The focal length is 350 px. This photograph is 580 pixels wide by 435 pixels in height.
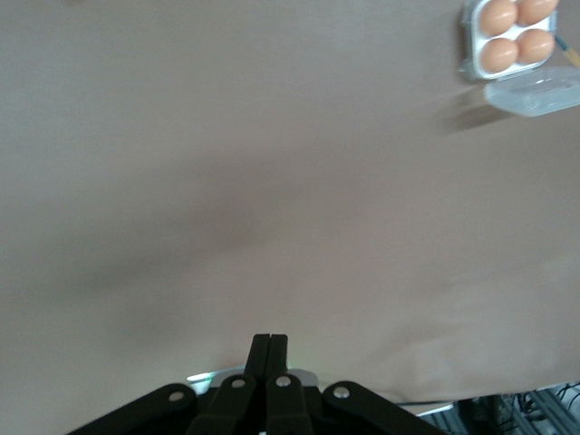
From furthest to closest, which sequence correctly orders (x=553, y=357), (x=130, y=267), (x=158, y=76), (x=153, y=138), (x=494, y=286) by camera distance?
(x=553, y=357) > (x=494, y=286) > (x=130, y=267) > (x=153, y=138) > (x=158, y=76)

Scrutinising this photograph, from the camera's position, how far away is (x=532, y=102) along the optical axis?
1.340 feet

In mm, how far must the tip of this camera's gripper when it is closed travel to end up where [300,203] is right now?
401

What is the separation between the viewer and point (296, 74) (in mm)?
479

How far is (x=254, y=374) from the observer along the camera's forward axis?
0.413 ft

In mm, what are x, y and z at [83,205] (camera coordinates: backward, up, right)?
(-532, 25, -319)

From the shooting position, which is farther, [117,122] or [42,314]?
[42,314]

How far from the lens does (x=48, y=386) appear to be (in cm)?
67.0

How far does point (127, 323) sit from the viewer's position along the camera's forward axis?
0.623 meters

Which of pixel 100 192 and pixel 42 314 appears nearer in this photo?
pixel 100 192

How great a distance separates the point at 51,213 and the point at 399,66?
55.8 cm

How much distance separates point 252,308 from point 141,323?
7.87 inches

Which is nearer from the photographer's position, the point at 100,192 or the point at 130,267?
the point at 100,192

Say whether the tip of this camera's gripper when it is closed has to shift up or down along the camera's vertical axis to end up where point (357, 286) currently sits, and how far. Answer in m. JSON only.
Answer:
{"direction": "down", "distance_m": 0.054}

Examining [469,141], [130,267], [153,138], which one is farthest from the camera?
[130,267]

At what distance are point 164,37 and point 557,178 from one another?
2.071 feet

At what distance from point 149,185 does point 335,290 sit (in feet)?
1.160

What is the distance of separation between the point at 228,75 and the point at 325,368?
0.559 metres

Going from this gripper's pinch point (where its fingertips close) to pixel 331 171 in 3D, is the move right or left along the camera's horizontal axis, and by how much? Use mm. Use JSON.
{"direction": "right", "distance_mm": 69}

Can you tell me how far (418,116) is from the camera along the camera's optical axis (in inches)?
20.15

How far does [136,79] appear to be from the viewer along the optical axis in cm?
46.9

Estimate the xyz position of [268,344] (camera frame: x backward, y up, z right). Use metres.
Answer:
(-0.149, -0.052, -0.010)

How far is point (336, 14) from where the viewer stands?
0.453 metres

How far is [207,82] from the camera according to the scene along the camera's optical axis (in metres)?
0.476

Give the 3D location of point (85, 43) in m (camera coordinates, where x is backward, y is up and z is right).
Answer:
(-0.448, 0.229, -0.267)

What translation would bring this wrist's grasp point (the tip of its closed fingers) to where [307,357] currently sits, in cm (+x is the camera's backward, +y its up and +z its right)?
(-51.6, -20.2, 3.9)

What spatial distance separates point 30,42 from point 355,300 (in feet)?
2.006
